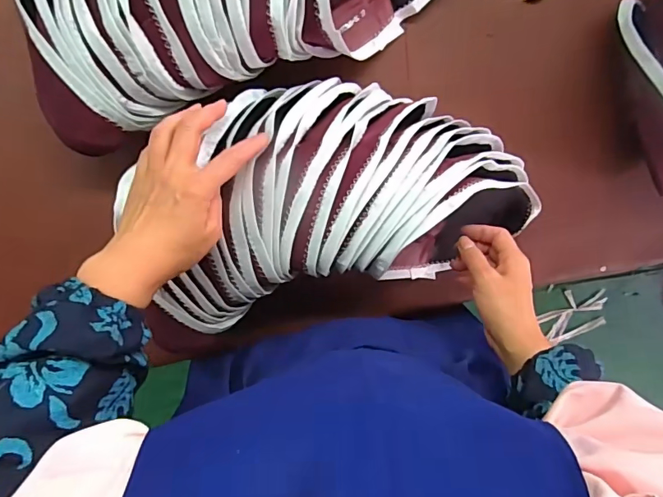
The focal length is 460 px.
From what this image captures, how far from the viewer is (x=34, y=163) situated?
0.601 meters

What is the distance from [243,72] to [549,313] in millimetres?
1272

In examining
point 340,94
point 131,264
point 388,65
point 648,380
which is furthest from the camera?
point 648,380

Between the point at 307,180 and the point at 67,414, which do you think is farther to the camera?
the point at 307,180

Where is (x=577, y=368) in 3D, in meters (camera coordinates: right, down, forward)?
(0.219, 0.106, 0.404)

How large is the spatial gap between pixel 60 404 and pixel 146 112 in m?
0.295

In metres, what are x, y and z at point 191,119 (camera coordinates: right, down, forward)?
(-0.124, -0.115, 0.419)

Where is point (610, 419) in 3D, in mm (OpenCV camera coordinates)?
(168, 103, 273)

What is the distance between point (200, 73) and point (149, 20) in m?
0.061

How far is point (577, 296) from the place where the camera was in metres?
1.432

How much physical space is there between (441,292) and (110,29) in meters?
0.467

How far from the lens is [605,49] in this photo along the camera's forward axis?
0.614m

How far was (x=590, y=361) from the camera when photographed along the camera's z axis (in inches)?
16.43

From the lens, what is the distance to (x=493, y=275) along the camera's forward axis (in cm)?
46.5

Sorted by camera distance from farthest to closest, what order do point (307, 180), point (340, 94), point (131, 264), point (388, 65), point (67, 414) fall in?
point (388, 65), point (340, 94), point (307, 180), point (131, 264), point (67, 414)

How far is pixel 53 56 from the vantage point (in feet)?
1.480

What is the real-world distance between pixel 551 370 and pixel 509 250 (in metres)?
0.135

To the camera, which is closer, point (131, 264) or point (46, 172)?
point (131, 264)

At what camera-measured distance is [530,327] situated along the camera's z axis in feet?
1.480

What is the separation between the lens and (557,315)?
1.425 meters

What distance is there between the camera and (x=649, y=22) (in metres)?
0.543

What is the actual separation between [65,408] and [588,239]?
66.8 centimetres

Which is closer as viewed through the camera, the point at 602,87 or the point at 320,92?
the point at 320,92
